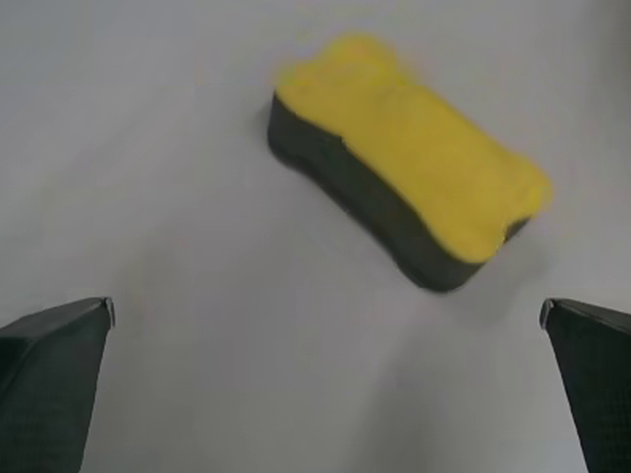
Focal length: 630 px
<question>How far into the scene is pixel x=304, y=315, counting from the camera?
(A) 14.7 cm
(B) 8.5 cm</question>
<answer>(A)</answer>
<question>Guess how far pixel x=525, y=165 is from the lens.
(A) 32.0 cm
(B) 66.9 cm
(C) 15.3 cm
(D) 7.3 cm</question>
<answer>(C)</answer>
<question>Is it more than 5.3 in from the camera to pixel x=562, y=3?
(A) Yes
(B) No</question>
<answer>(A)</answer>
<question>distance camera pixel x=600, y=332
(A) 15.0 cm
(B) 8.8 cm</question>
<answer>(B)</answer>
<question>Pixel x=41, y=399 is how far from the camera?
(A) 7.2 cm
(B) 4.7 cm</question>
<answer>(A)</answer>
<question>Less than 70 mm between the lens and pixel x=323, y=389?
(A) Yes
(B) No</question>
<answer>(B)</answer>
